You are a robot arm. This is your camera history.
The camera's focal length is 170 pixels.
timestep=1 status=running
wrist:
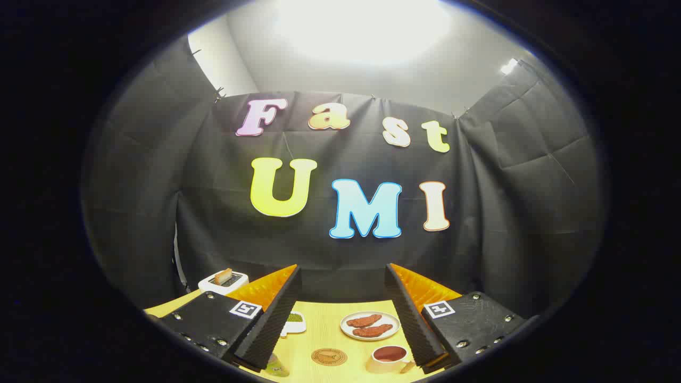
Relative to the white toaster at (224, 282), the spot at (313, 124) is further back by 414 millimeters.
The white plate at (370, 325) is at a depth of 424 millimeters.
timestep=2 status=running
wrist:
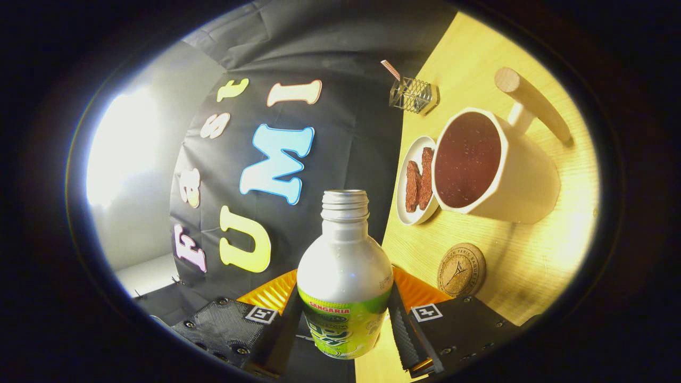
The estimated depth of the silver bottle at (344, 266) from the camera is 89 millimeters.
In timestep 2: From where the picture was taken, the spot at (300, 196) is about 631 millimeters away.
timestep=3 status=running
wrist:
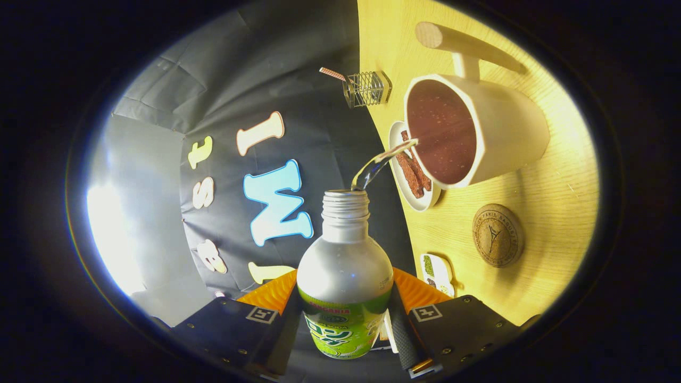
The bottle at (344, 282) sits 84 millimeters from the camera.
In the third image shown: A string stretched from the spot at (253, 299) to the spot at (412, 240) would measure 462 millimeters.
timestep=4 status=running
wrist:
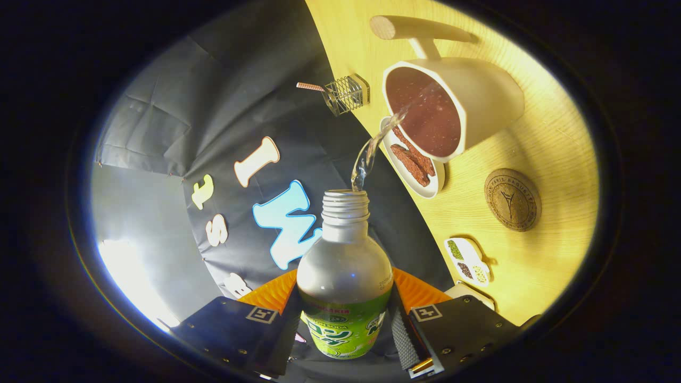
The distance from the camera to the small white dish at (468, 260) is 270 millimeters.
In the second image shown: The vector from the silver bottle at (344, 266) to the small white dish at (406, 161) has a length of 379 millimeters.
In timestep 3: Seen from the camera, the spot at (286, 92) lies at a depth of 676 millimeters.
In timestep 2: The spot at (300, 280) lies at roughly 95 millimeters from the camera.
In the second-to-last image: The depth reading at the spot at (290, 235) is 634 millimeters.
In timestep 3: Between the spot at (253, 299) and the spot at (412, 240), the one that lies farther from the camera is the spot at (412, 240).
